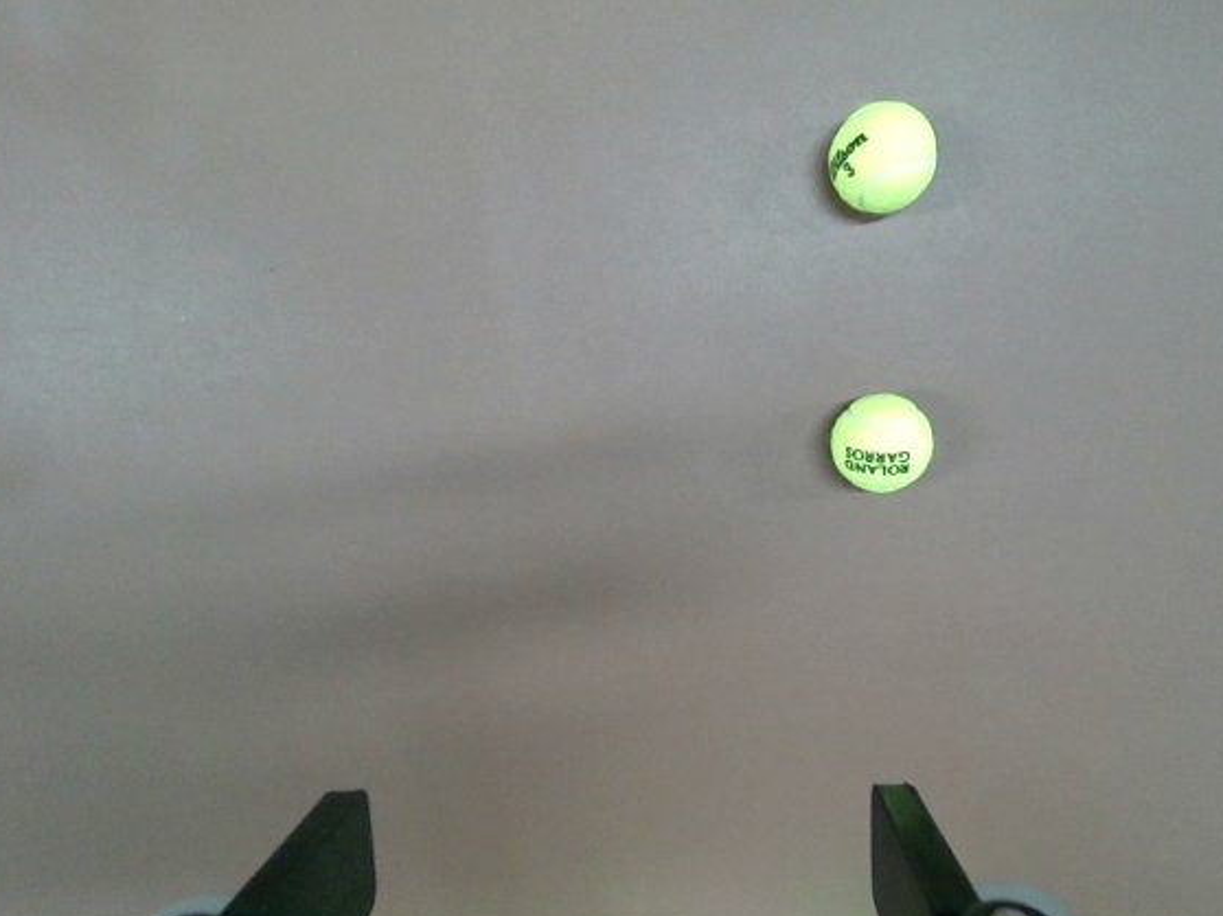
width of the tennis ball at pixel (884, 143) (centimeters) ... 6.5
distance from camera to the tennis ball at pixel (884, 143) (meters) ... 0.521
